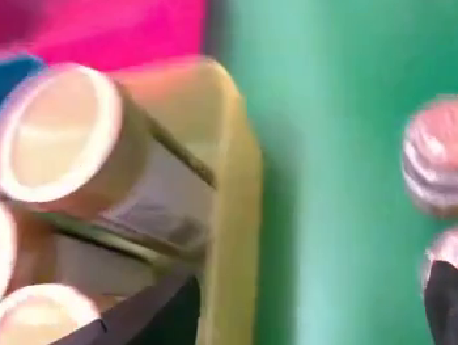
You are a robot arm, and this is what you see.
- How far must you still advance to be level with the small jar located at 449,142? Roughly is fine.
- 11 centimetres forward.
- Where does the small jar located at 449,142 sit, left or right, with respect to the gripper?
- That's right.
